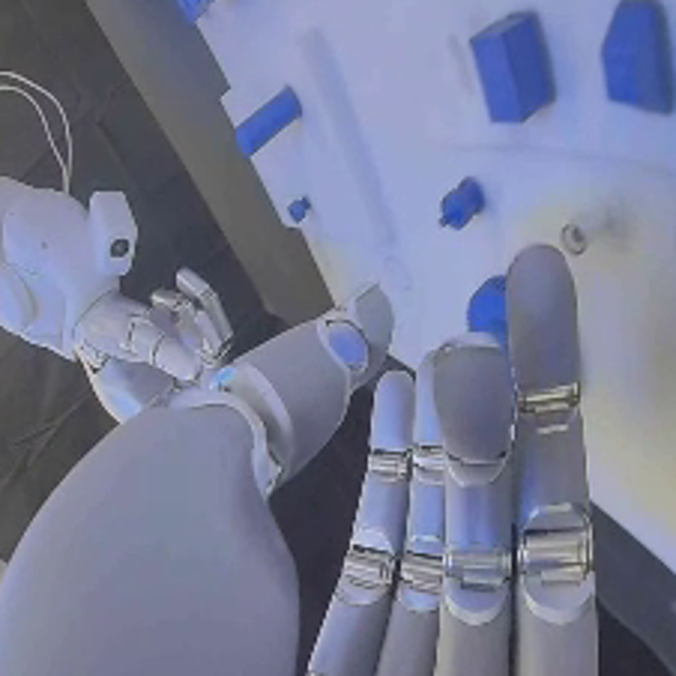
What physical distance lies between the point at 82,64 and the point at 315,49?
1.12 meters

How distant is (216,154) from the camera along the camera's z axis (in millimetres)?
477

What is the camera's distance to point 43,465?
95.6 cm

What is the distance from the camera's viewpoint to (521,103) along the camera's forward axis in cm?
10.5

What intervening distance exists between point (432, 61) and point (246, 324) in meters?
1.03

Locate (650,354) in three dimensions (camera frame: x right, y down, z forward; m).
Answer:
(0.114, -0.002, 0.128)

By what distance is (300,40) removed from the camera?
0.20m

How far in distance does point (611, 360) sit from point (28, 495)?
1.34m

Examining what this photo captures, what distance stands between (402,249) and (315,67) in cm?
9.3

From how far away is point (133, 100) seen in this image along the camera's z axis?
100.9cm

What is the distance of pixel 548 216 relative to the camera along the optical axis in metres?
0.14

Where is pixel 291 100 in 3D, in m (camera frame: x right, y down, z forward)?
(-0.023, -0.108, 0.221)

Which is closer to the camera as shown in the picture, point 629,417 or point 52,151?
point 629,417

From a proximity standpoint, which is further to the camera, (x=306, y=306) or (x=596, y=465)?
(x=306, y=306)

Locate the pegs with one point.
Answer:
(641, 55)

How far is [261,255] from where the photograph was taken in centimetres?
57.1

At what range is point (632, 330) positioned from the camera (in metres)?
0.13

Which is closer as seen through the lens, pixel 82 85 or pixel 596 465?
pixel 596 465
